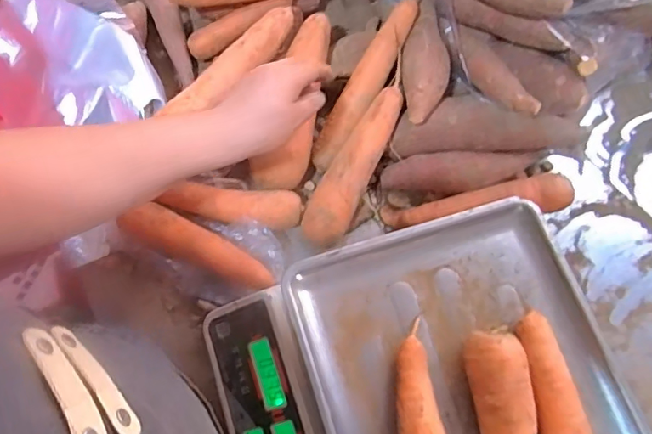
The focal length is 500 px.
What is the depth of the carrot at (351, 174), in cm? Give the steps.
Edges: (388, 86), (316, 244)
Real span ≈ 18.3 cm
Span in pixels = √((388 - 316)² + (244 - 86)²) = 174 px
Depth = focal length × real span / span in pixels = 500 × 18.3 / 174 = 52.6 cm
